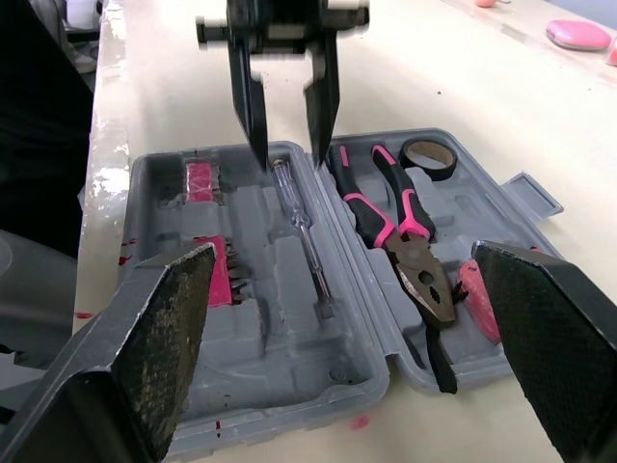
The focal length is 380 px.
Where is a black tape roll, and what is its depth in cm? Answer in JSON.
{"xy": [427, 149], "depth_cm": 30.4}
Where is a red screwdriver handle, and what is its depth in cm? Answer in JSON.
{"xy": [415, 221], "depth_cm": 23.9}
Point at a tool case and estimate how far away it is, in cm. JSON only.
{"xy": [285, 364], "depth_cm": 17.9}
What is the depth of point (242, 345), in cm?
18.2
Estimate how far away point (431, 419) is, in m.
0.170
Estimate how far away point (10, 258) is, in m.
0.365
